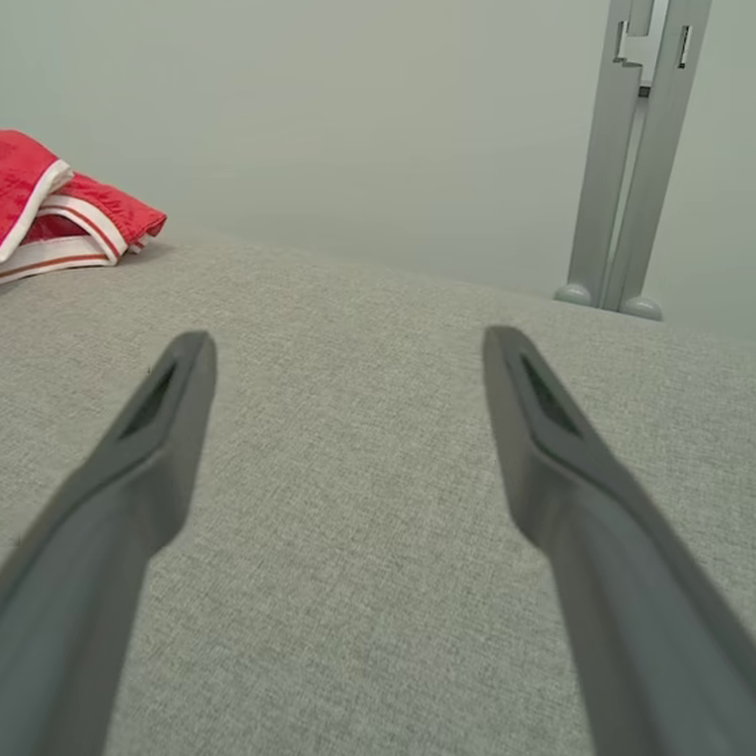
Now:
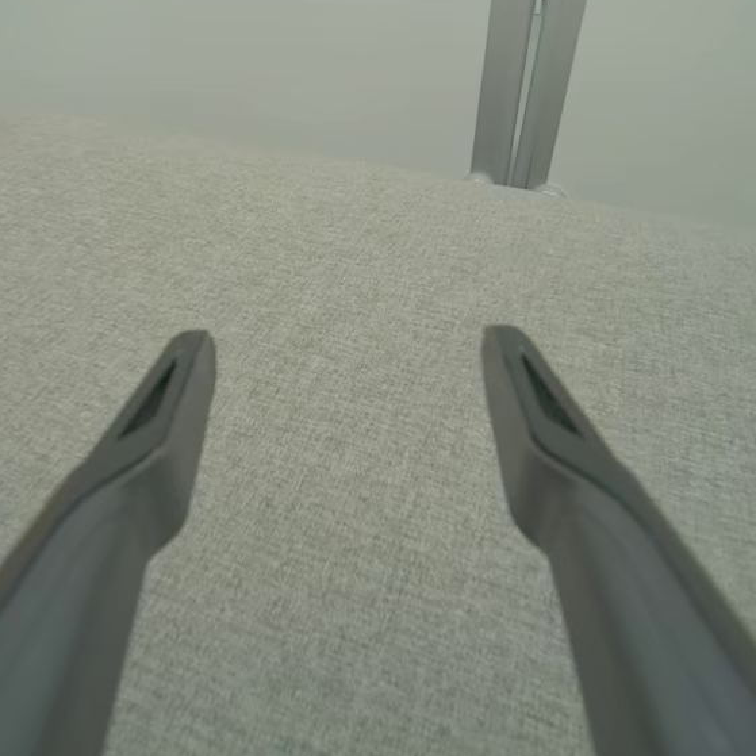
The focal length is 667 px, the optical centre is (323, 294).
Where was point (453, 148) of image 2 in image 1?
[551, 270]
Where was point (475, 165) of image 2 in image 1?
[570, 282]
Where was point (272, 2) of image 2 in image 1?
[388, 133]
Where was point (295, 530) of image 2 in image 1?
[494, 614]
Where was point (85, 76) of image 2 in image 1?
[214, 188]
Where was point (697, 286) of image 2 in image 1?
out of view
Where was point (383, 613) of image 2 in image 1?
[571, 681]
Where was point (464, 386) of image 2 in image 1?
hidden
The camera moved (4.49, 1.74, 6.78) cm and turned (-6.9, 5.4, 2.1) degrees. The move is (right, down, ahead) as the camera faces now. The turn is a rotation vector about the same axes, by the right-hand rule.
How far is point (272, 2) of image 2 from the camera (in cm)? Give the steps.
In image 1: (388, 133)
Lens distortion: small
Corrected for the turn = (388, 133) rotated by (6.9, -5.4, -2.1) degrees = (318, 45)
Parallax in x = 318 − 272 = 46 px
Pixels from centre = 318 − 323 = -5 px
Depth = (focal length × move right − pixels from centre × move ahead) / parallax = (667 × 4.49 − (-5) × 6.78) / 46 = (2994.83 − (-33.9)) / 46 = 3028.73 / 46 = 65.8 cm
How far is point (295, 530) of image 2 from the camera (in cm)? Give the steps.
In image 1: (494, 614)
Lens distortion: small
Corrected for the turn = (494, 614) rotated by (6.9, -5.4, -2.1) degrees = (431, 510)
Parallax in x = 431 − 295 = 136 px
Pixels from centre = 431 − 323 = 108 px
Depth = (focal length × move right − pixels from centre × move ahead) / parallax = (667 × 4.49 − 108 × 6.78) / 136 = (2994.83 − 732.24) / 136 = 2262.59 / 136 = 16.6 cm
